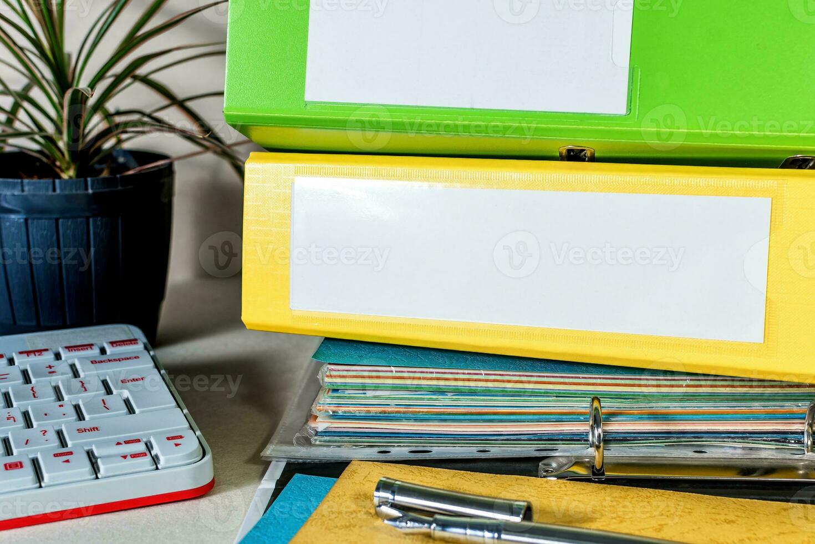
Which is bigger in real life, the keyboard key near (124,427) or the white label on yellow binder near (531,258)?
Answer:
the white label on yellow binder
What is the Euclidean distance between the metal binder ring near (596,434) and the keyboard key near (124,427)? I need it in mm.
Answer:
about 176 mm
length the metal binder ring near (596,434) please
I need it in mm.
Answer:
about 29 mm
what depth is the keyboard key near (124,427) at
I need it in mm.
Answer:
about 415 mm
